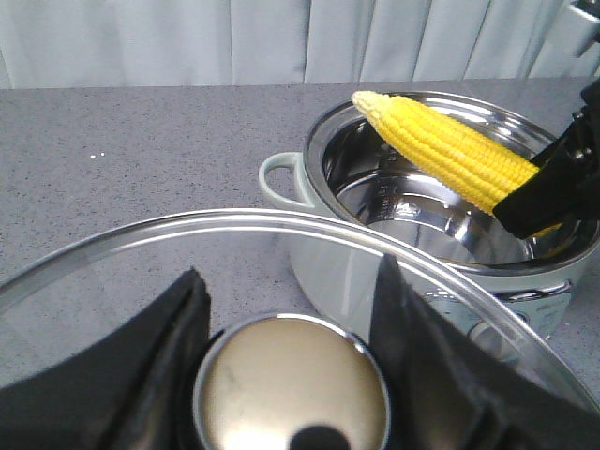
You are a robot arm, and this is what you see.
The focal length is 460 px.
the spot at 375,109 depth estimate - 35.9 cm
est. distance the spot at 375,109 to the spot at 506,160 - 10.3 cm
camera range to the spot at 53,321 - 36.6 cm
